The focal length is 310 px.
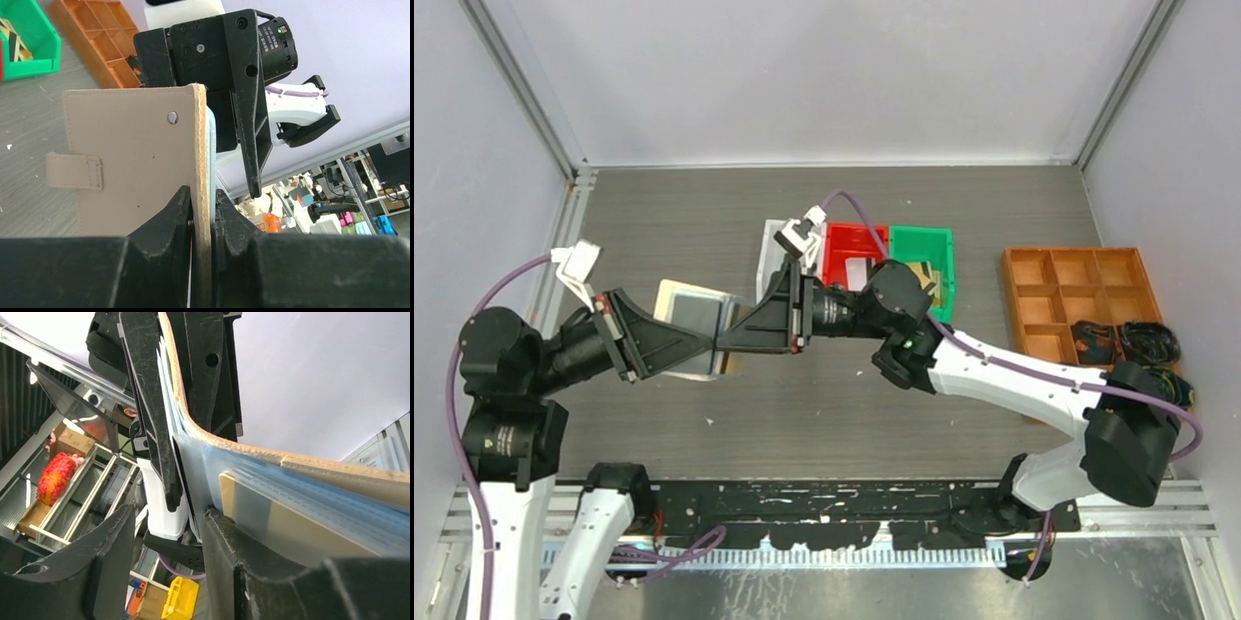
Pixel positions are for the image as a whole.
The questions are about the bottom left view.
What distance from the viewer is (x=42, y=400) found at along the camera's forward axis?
13.462 feet

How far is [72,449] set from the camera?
4006mm

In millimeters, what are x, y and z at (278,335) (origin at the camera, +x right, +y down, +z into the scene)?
(128, -232, 569)

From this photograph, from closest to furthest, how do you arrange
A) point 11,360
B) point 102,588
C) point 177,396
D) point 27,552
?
point 102,588 → point 177,396 → point 11,360 → point 27,552

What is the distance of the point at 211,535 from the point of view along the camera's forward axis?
0.11 m

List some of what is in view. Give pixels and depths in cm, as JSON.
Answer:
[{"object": "pale credit card", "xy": [281, 520], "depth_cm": 11.5}]

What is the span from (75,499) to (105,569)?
426.1cm

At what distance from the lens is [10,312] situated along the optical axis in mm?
624

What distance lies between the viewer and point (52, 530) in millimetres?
3578

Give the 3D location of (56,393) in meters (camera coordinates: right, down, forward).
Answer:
(-0.319, -0.155, 0.636)

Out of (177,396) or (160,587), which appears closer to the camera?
(177,396)

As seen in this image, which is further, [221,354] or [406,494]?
[221,354]

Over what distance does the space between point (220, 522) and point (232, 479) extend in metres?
0.02

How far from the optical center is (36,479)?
13.223ft

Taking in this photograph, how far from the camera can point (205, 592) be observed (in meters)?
3.29

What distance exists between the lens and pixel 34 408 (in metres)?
3.97

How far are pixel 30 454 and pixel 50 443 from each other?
435 mm

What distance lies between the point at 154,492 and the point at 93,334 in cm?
20.8
